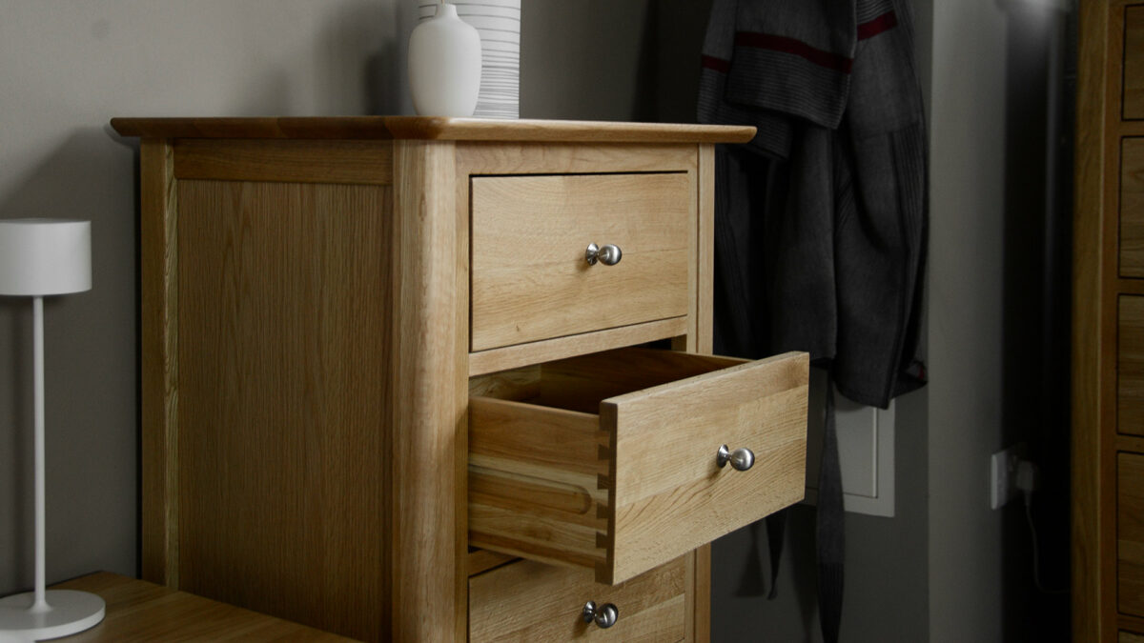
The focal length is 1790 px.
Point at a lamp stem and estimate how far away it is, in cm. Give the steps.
Pixel: (39, 450)
Edges: (36, 296), (41, 610)
Apparent span = sqrt((41 - 36)**2 + (610 - 296)**2) = 314 px
Physical span ~ 33.1 cm
Distance from the camera = focal length * physical span / apparent span = 1790 * 33.1 / 314 = 188.7 cm
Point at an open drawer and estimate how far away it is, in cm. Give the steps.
Pixel: (634, 455)
Edges: (469, 488), (806, 421)
Apparent span = sqrt((806 - 469)**2 + (488 - 421)**2) = 344 px
Physical span ~ 36.7 cm
Distance from the camera = focal length * physical span / apparent span = 1790 * 36.7 / 344 = 191.0 cm
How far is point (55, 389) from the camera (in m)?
2.04
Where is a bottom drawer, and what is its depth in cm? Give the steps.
Pixel: (567, 597)
Edges: (469, 604), (688, 604)
Apparent span = 688 - 469 = 219 px
Physical span ~ 25.8 cm
Distance from the camera = focal length * physical span / apparent span = 1790 * 25.8 / 219 = 210.9 cm
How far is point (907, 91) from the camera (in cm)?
269.1
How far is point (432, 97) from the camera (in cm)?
202.6
